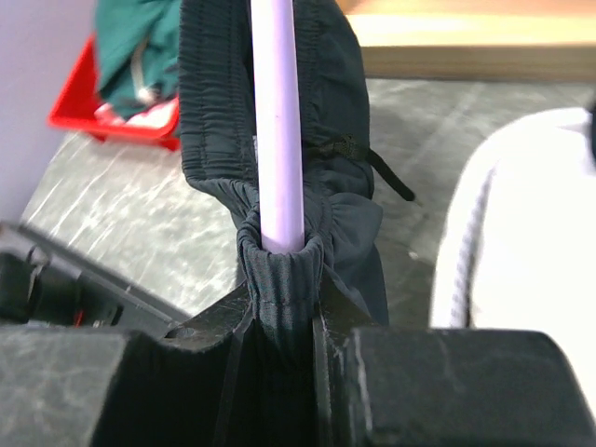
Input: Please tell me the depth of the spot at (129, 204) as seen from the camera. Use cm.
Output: Around 56.0 centimetres
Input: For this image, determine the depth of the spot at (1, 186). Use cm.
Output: Around 66.2 centimetres
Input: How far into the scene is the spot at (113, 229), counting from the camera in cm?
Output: Around 55.9 centimetres
